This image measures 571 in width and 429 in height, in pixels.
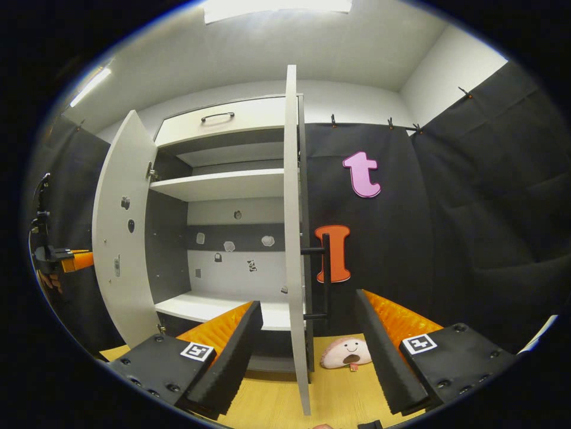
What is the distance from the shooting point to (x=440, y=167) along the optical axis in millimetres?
361

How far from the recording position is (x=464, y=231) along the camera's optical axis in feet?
0.96

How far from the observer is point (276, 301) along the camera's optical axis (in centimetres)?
31.4

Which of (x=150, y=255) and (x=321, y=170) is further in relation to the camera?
(x=321, y=170)

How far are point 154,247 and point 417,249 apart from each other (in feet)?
1.80

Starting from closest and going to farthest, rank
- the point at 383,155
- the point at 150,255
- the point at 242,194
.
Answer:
the point at 150,255
the point at 242,194
the point at 383,155

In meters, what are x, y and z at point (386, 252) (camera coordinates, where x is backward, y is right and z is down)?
(-0.393, 0.236, 0.101)

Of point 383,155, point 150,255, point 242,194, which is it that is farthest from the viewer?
point 383,155

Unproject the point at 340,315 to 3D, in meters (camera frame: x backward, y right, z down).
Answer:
(-0.376, 0.124, 0.269)

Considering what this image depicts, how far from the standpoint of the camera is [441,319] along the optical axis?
0.30 metres

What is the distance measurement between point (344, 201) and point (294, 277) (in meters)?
0.38

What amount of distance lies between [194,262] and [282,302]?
194 mm

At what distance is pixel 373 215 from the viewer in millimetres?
415

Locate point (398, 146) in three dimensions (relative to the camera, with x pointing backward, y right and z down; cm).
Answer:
(-44.1, 31.6, -22.3)

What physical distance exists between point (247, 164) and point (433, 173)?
46.7 cm

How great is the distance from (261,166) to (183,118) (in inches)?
7.35

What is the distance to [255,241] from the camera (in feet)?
1.11

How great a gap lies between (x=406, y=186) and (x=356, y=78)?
1.16 metres

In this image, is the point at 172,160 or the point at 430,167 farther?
the point at 430,167

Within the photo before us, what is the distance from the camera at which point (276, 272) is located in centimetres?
32.4

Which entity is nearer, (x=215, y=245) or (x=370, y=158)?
(x=215, y=245)

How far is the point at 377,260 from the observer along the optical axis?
39.3cm

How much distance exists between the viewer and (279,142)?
0.901ft
